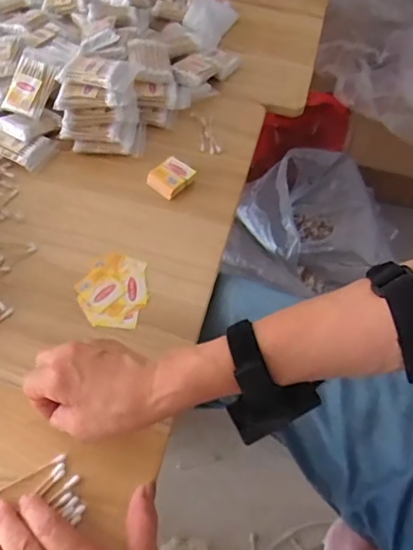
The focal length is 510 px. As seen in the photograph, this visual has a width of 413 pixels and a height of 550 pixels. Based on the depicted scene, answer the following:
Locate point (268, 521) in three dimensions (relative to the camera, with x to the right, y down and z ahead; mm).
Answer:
(98, 402, 892)

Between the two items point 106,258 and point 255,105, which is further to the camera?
point 255,105

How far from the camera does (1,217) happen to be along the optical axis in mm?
563

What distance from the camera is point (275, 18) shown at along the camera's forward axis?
2.856ft

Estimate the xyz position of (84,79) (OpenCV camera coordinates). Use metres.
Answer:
(-0.148, -0.237, 0.592)

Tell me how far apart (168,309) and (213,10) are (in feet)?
1.738

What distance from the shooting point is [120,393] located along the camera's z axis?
14.91 inches

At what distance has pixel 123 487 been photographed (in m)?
0.429

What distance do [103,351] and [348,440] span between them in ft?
0.760

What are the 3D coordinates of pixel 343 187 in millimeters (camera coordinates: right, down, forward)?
(277, -179, 1054)

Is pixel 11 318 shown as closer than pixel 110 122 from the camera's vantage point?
Yes

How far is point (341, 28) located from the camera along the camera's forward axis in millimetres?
1065

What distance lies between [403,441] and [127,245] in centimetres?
32.6

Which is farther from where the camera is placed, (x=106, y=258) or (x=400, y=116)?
(x=400, y=116)

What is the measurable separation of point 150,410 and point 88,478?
0.102 meters

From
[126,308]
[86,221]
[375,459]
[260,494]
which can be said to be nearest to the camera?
[375,459]

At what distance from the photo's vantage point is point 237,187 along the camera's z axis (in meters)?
0.635

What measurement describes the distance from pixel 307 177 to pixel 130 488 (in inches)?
29.76

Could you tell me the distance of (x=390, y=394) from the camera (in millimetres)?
480

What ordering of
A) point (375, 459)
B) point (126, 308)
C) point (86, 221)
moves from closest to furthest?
point (375, 459)
point (126, 308)
point (86, 221)

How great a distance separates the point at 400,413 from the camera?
47.2 cm

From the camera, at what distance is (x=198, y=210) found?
599 mm

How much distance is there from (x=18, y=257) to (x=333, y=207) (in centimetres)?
72.5
